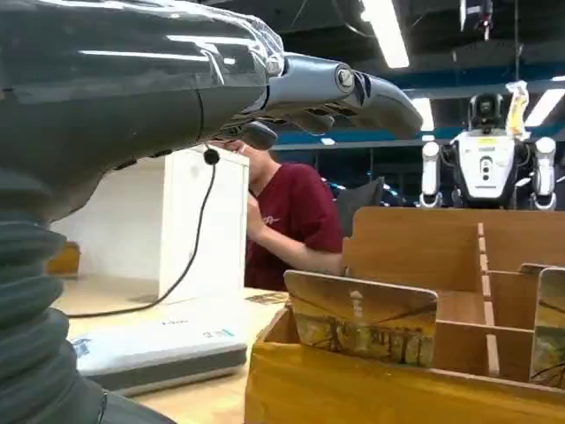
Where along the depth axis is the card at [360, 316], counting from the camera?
13.5 centimeters, roughly.

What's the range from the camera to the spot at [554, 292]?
The spot at [554, 292] sits about 12.4 centimeters away.

